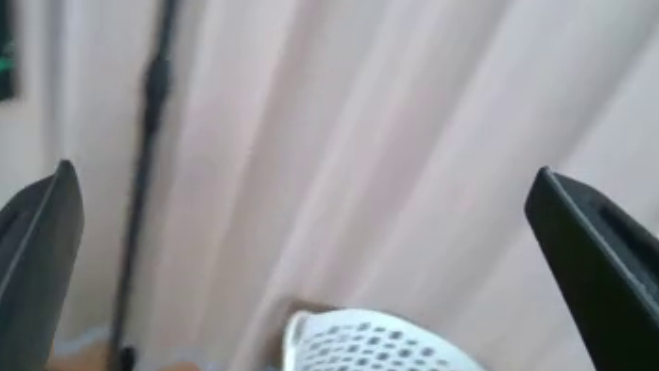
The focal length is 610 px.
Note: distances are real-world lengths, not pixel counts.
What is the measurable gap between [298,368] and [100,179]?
1.710 feet

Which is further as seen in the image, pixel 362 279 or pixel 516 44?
pixel 362 279

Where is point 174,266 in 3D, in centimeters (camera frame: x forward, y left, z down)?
(112.3, 29.0, 15.2)

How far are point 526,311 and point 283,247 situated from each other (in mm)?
467

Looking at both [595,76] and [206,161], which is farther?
[206,161]

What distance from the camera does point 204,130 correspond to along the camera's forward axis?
939 millimetres

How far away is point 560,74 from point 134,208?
1.979 ft

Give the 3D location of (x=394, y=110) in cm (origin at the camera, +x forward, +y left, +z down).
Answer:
(94.2, -9.5, -11.1)

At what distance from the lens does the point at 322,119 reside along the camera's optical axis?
93.0 cm

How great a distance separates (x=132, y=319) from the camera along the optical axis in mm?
1223

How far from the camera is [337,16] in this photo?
0.855 meters

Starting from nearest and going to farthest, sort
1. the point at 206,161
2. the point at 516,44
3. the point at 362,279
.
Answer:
the point at 516,44, the point at 206,161, the point at 362,279

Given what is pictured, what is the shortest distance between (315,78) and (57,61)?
0.376 metres

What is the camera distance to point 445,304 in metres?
1.188

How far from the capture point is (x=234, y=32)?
2.807ft

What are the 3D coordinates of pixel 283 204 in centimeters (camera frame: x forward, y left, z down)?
(103.8, 7.8, 3.2)

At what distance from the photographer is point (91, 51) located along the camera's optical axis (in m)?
0.863

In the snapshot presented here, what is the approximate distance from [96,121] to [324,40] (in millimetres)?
377

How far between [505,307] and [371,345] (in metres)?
0.279

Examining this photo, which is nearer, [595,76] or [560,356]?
[595,76]

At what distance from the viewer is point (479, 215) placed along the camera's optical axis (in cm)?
104.8

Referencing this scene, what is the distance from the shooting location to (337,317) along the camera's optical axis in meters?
1.190

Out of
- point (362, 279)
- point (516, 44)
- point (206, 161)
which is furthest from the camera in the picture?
point (362, 279)
